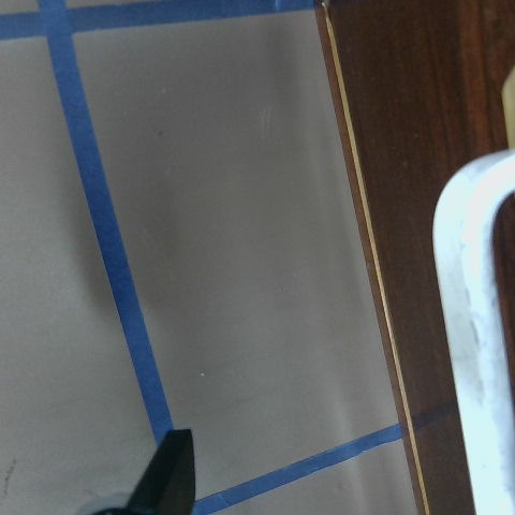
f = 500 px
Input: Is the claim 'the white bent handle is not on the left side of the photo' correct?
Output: yes
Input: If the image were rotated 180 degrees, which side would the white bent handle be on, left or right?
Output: left
